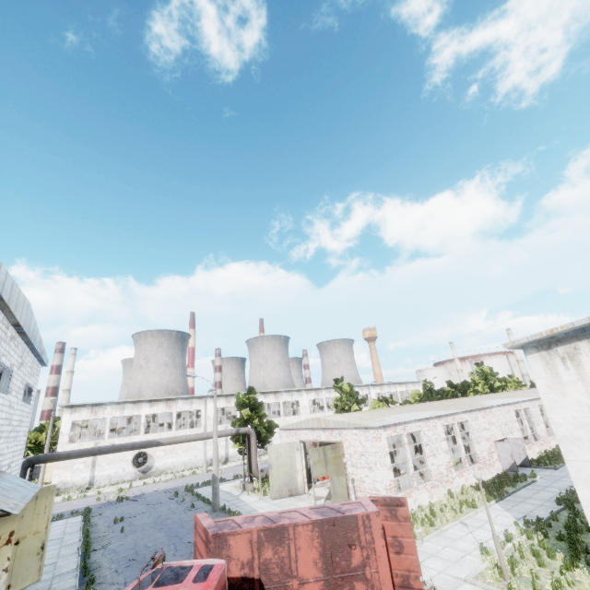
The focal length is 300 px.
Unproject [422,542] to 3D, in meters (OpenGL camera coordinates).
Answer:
(6.11, -11.84, -14.11)

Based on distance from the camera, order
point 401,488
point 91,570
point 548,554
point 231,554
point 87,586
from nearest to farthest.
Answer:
point 231,554 < point 548,554 < point 87,586 < point 91,570 < point 401,488

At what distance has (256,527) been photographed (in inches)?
373

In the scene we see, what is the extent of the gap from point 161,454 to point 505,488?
39.3 meters

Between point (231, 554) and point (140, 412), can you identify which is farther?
point (140, 412)

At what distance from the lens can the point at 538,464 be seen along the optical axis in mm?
24922

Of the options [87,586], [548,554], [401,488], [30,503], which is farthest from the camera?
[401,488]

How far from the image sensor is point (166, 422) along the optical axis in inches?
1753

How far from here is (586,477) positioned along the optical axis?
9.83 m

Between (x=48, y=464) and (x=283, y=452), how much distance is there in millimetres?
41644

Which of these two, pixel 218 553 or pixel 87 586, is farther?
pixel 87 586

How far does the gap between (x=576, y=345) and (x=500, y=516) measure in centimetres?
1178

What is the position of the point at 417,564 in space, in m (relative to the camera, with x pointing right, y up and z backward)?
(4.23, -9.35, -10.23)

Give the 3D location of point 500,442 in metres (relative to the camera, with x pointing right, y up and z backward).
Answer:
(17.15, -12.37, -24.67)

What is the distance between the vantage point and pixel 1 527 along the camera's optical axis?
10.1 metres

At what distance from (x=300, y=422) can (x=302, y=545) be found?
1615 centimetres

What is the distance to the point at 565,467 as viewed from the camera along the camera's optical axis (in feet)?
77.4

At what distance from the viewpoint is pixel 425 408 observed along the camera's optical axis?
26.2 metres

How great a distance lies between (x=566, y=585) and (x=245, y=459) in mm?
41967

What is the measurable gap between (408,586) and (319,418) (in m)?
13.2

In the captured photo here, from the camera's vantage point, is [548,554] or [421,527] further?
[421,527]

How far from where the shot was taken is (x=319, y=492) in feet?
78.1

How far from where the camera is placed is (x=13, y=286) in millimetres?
10758
